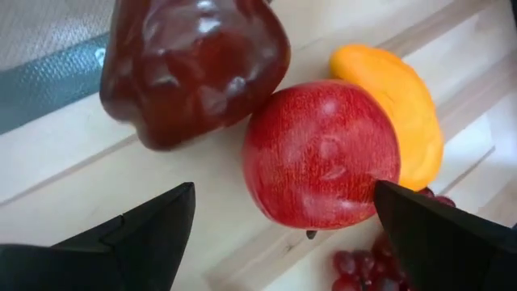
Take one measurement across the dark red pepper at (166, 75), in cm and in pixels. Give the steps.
True span ≈ 7.5 cm
Endpoints: (102, 75), (284, 75)
Span in the image = 284 - 102 = 182 px
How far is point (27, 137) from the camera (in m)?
0.127
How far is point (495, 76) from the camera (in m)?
0.251
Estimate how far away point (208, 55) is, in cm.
9.4
